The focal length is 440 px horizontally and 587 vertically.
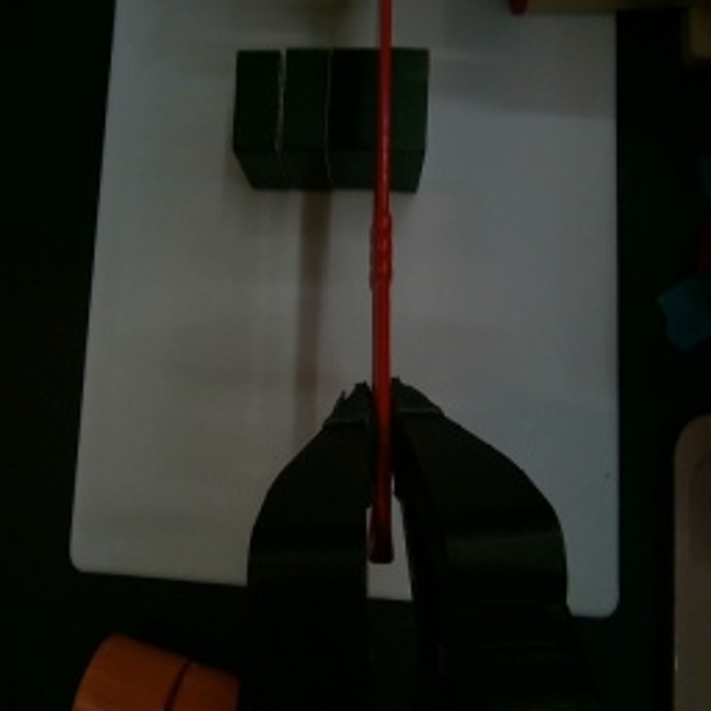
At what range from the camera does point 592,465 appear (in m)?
0.203

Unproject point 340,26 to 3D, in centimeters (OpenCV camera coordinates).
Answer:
(-1.0, -13.1, 22.8)

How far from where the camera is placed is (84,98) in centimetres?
23.4

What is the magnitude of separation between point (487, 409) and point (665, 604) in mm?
104

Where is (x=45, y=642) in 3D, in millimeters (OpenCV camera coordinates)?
(-155, 106, 214)

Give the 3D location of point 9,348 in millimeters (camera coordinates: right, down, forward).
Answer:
(-183, -3, 226)

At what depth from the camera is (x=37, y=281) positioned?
8.97 inches

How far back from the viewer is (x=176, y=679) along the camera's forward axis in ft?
0.612

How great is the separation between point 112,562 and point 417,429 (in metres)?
0.186

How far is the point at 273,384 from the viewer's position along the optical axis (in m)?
0.215

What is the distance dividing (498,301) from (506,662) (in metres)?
0.162

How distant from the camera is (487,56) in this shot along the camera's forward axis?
0.221 m

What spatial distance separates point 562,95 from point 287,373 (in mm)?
174

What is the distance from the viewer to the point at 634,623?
0.197 m

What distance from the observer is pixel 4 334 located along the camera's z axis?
0.744ft

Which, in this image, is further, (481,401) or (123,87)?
(123,87)

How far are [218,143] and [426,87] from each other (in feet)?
0.360

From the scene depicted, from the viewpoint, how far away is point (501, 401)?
0.681 feet

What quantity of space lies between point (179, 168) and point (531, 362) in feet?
0.636
